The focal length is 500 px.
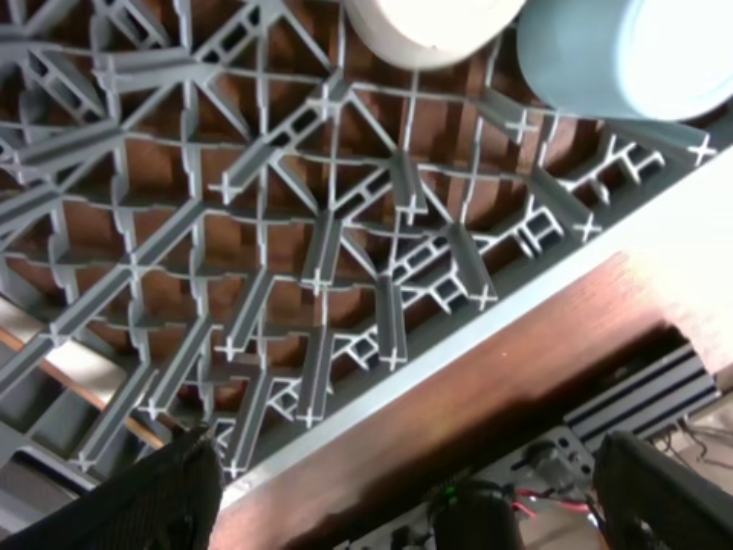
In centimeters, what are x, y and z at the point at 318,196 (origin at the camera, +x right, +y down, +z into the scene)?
(-2.7, -4.5, 28.9)

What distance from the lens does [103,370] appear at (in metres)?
0.322

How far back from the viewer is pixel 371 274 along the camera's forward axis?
11.79 inches

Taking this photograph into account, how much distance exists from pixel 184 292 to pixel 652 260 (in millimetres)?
308

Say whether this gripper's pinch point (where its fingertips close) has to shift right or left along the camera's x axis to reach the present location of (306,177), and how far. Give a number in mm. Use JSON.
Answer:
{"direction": "left", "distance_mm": 42}

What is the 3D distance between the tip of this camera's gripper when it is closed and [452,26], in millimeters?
134

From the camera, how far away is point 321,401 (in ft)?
0.852

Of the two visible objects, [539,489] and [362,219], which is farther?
[539,489]

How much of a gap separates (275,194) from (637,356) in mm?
277

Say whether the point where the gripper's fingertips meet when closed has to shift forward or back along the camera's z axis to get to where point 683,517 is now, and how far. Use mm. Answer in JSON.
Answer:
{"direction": "back", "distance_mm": 31}

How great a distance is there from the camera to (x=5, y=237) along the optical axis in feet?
0.970

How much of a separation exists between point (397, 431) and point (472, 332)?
0.122m

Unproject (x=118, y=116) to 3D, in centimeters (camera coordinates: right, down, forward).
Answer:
(-12.7, -8.1, 26.5)

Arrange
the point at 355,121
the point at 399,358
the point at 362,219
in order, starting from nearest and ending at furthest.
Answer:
1. the point at 399,358
2. the point at 355,121
3. the point at 362,219

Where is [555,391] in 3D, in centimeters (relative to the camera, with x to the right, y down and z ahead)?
(14.3, 8.9, 36.5)

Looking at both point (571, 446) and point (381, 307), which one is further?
point (571, 446)

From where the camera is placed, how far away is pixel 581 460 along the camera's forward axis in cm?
34.5

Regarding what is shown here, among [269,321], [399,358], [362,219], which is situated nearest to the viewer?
[399,358]

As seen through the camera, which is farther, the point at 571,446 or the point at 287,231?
the point at 571,446

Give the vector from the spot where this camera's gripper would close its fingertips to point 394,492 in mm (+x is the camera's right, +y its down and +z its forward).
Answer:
(16, 147, 317)

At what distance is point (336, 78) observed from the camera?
24.9 cm

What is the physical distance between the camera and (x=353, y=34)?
0.245 metres

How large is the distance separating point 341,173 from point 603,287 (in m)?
0.192

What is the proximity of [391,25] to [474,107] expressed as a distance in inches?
4.73

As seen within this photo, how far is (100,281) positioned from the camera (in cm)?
26.5

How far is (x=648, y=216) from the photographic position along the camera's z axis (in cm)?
26.9
